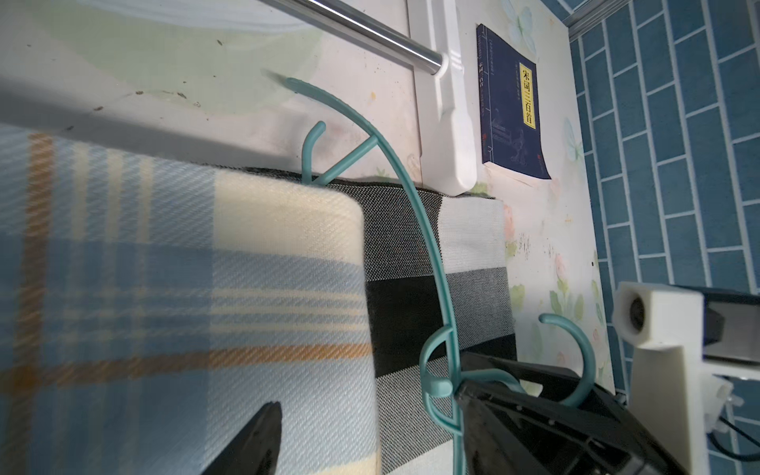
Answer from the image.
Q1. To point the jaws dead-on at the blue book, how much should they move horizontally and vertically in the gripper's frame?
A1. 0.196 metres right and 0.123 metres up

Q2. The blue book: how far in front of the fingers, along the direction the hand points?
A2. 0.381 metres

